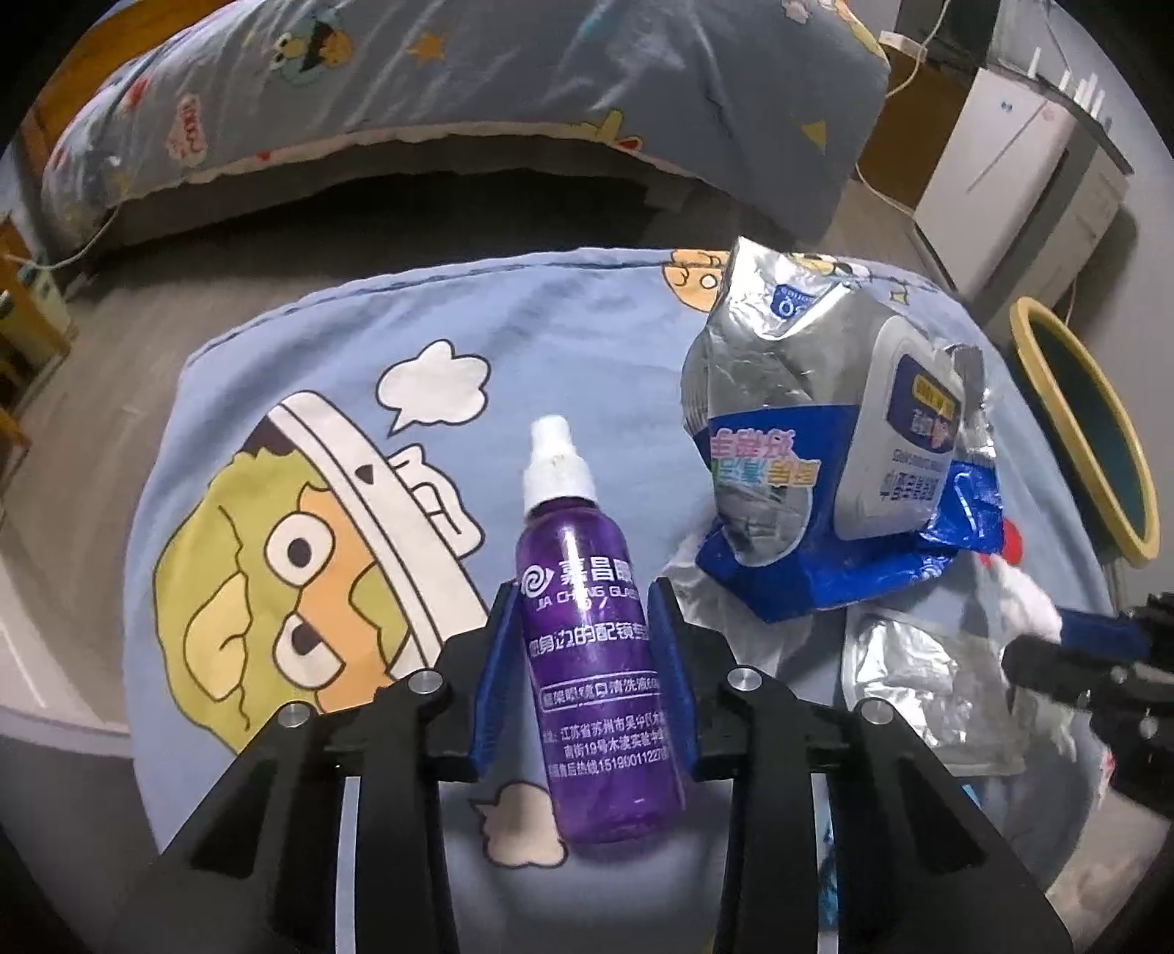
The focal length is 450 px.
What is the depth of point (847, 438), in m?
0.093
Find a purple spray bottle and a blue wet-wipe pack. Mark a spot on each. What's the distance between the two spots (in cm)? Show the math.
Purple spray bottle: at (613, 780), depth ≈ 8.4 cm
Blue wet-wipe pack: at (841, 432), depth ≈ 9.2 cm
Offset across the image ≈ 9.3 cm
Depth offset = 9.2 − 8.4 = 0.8 cm
Distance = √(offset across the image² + depth offset²) = √(9.3² + 0.8²) = 9.3 cm
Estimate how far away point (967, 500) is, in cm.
13.8
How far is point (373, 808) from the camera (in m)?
0.047
